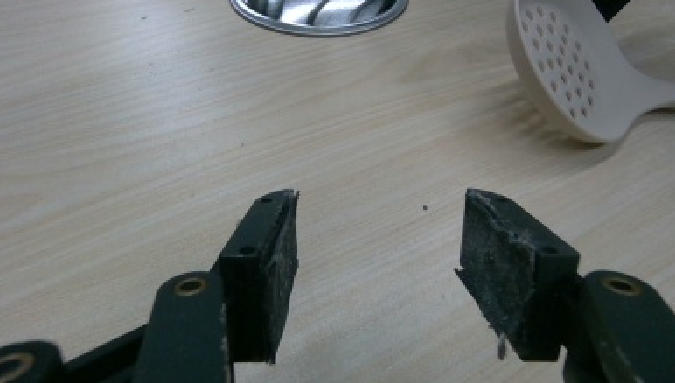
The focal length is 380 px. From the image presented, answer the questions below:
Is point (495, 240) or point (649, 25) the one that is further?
point (649, 25)

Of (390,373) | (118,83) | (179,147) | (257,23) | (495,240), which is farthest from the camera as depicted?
(257,23)

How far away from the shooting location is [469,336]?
0.494 feet

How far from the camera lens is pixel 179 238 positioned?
0.17 meters

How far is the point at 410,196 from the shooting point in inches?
7.65

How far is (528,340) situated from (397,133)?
0.16 meters

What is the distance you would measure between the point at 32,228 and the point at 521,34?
10.09 inches

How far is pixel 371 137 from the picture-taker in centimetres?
22.1

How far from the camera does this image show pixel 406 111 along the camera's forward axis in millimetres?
238

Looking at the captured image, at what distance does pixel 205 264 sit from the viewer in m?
0.17

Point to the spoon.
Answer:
(565, 63)

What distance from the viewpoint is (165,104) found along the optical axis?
9.14 inches

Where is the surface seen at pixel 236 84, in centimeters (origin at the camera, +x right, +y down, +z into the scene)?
(-6.5, -6.9, 24.7)

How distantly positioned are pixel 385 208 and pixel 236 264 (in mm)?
125

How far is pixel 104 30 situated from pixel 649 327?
34.2 centimetres

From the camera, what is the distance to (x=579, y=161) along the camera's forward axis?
8.49 inches

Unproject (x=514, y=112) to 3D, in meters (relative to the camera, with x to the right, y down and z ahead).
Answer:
(0.115, -0.051, 0.241)

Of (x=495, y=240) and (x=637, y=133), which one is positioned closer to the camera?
(x=495, y=240)
